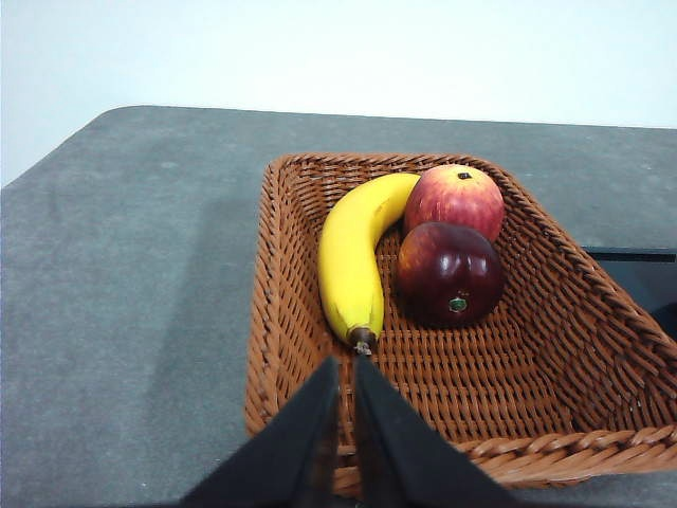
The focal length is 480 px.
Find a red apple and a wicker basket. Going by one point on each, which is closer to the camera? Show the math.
Red apple: pixel (455, 195), depth: about 32.4 cm
Wicker basket: pixel (553, 392), depth: about 26.3 cm
Compare the depths: 26.3 < 32.4
Closer to the camera: wicker basket
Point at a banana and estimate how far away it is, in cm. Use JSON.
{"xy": [351, 291], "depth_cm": 26.5}
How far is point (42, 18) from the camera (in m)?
0.608
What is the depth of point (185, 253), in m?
0.372
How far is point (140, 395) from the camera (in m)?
0.256
